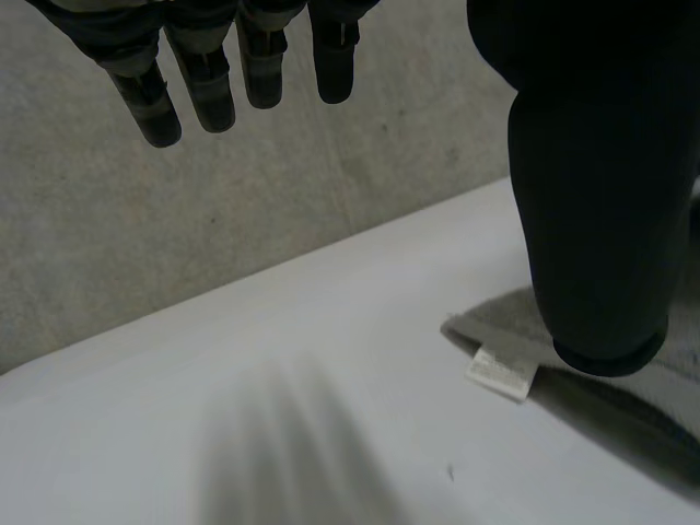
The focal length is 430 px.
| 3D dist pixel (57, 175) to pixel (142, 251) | 0.144 m. |
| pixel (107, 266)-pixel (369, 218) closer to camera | Pixel (107, 266). |
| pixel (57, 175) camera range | 0.570 m. |
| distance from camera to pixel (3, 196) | 0.555 m. |
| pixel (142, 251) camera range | 0.625 m. |
